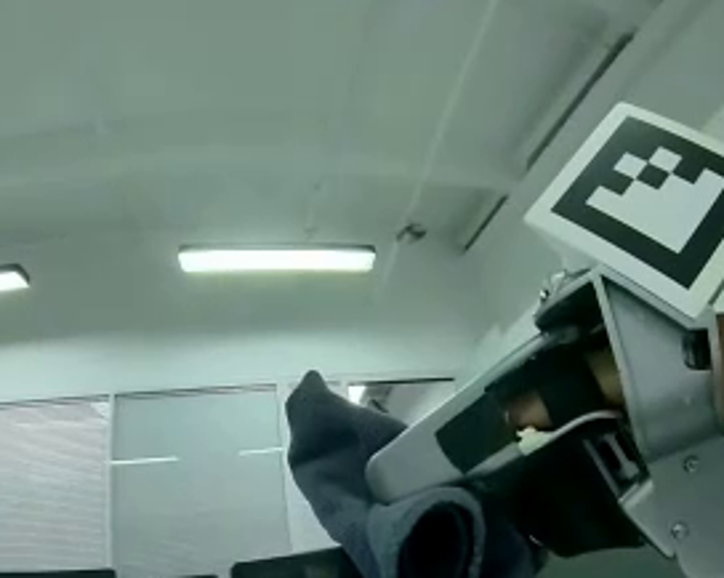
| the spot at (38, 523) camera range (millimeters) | 1897 |
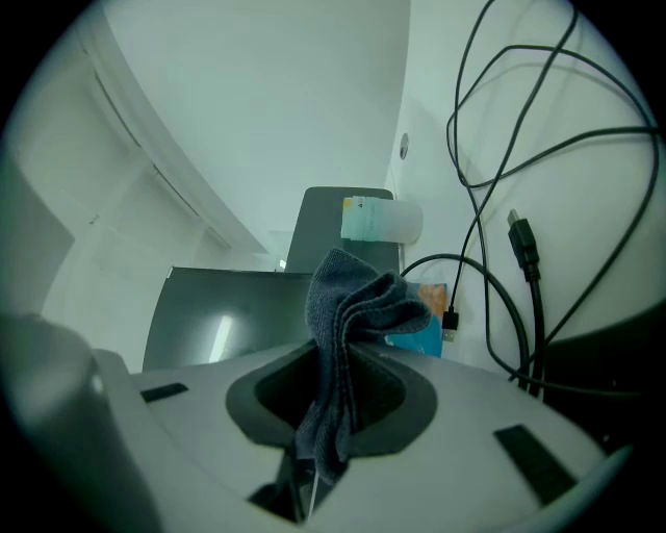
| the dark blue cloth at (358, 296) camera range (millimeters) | 106 |
